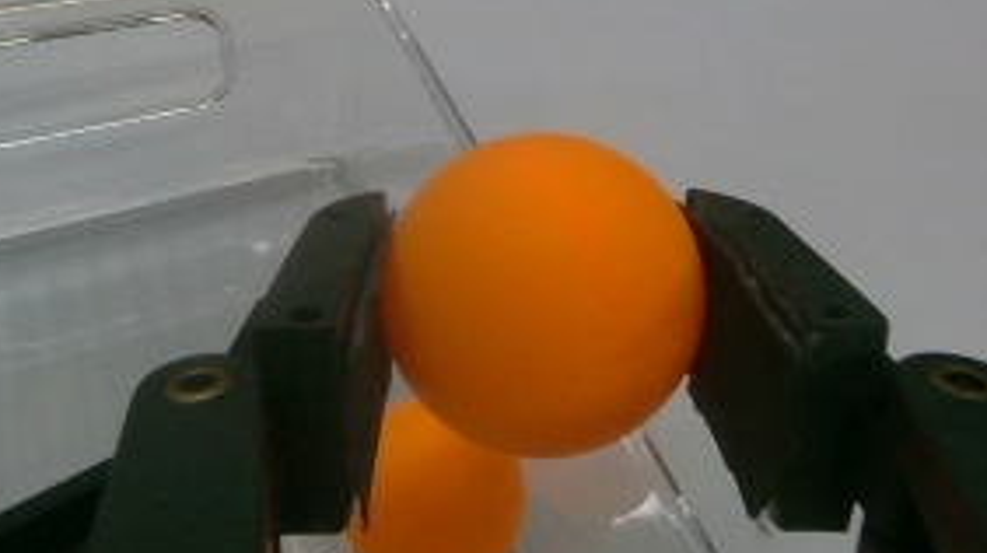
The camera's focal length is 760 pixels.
Give me the width of the orange ball near [540, 288], please.
33 mm
